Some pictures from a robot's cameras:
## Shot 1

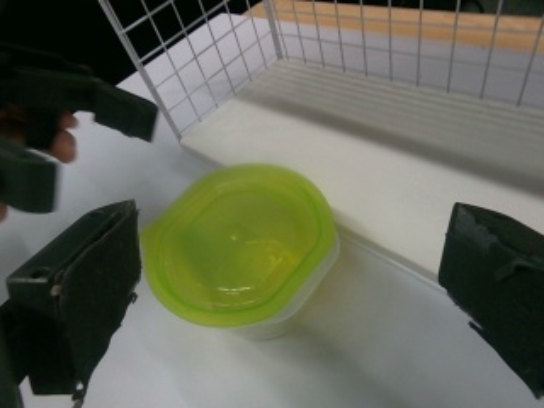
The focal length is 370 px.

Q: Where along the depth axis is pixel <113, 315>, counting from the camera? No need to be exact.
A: Approx. 0.08 metres.
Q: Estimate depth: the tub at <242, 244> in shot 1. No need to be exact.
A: Approx. 0.21 metres.
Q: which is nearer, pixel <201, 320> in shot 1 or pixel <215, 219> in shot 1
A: Pixel <201, 320> in shot 1.
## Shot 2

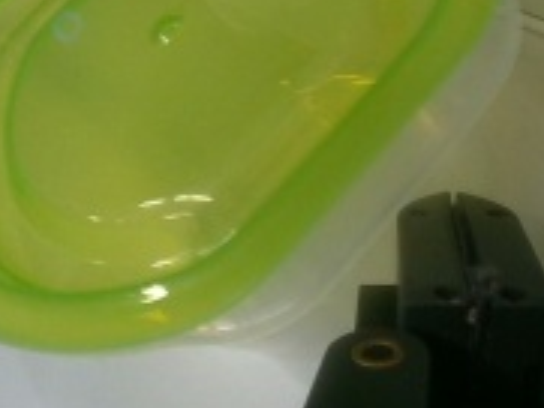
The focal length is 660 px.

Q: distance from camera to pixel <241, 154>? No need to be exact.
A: Approx. 0.17 metres.
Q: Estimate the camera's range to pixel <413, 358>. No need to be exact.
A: Approx. 0.07 metres.
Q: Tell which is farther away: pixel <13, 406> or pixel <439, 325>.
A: Pixel <13, 406>.
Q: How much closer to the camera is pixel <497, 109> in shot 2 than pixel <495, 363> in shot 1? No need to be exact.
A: 0.05 metres.
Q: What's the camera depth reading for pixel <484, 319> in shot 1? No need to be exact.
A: Approx. 0.08 metres.
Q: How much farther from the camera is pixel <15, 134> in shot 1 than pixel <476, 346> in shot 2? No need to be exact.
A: 0.14 metres.
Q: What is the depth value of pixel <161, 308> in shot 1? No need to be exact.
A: Approx. 0.25 metres.
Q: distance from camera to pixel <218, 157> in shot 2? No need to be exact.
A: Approx. 0.17 metres.
